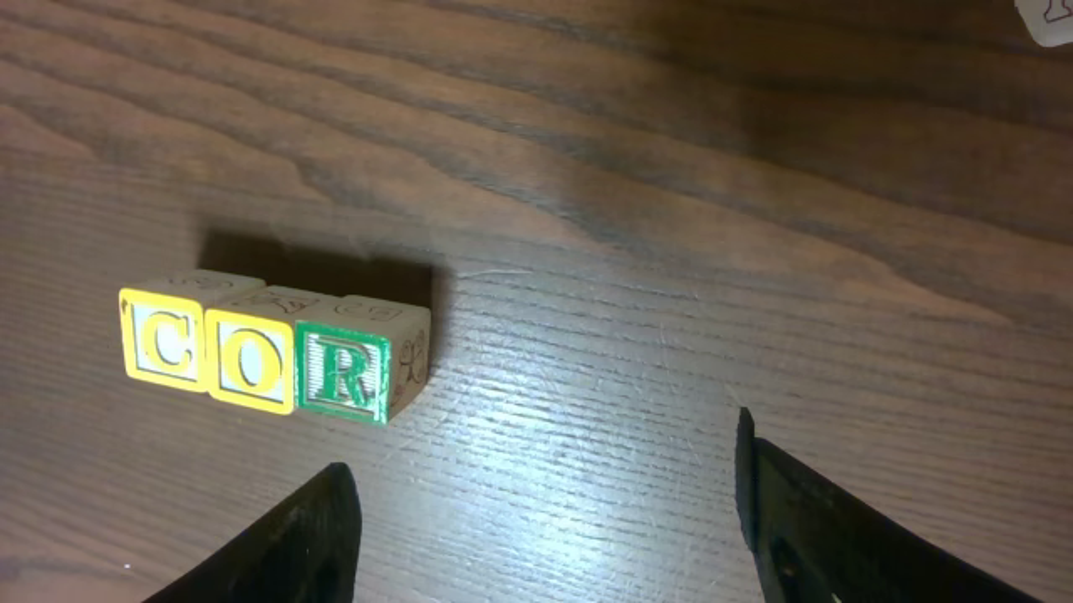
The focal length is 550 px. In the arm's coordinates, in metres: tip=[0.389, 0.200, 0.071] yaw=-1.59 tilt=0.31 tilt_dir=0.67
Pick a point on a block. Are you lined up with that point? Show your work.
Block: at (362, 335)
Going straight down, the gripper lands at: (582, 362)
Error right in the image ≈ -0.058 m
Error up in the image ≈ 0.014 m
Image right, in the arm's axes = (cos(yaw), sin(yaw)) = (cos(-1.59), sin(-1.59)) = (-0.019, -1.000)
Image up, in the arm's axes = (-sin(yaw), cos(yaw)) = (1.000, -0.019)
Move = error right × image right + error up × image up = -0.058 × (-0.019, -1.000) + 0.014 × (1.000, -0.019) = (0.015, 0.058) m
Goal = tip + move = (0.389, 0.200) + (0.015, 0.058) = (0.404, 0.258) m
Length of the move = √(0.015² + 0.058²) = 0.060 m
Lined up (within 0.02 m)? 0.060 ≥ 0.02, so no
